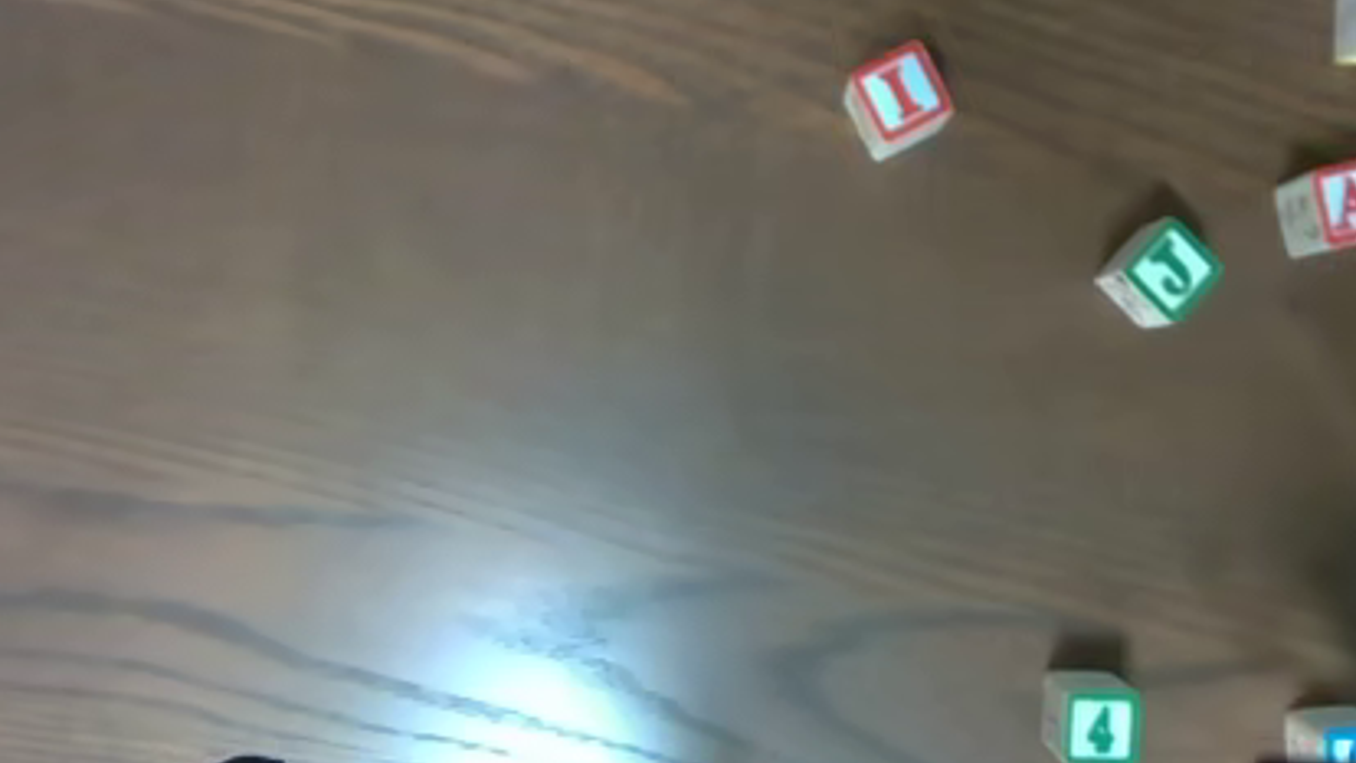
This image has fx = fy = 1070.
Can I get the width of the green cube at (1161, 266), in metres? 0.04 metres or so.
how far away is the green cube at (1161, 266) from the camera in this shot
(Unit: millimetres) Maybe 402 millimetres.
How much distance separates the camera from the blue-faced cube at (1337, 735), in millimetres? About 412 millimetres from the camera.
